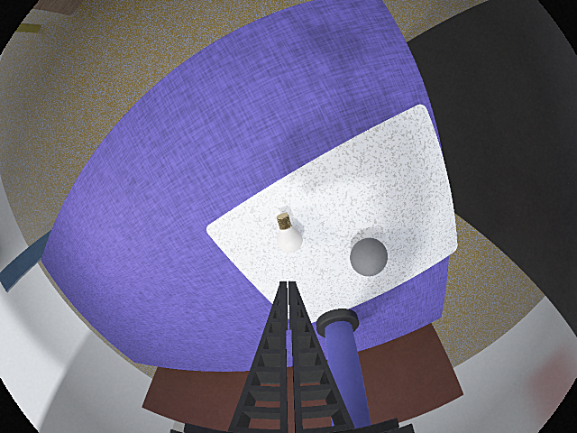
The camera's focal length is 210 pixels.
> Are the camera and the bulb at (288, 234) separated by more than 63 centimetres? (yes/no)
no
> How far away does the ball at (369, 257) sit from the point where this was shot? Reply in plain English.
Depth: 25.4 centimetres.
> Between the point at (517, 203) and the point at (394, 50), which is further from where the shot was taken? Reply in plain English.
The point at (517, 203) is more distant.
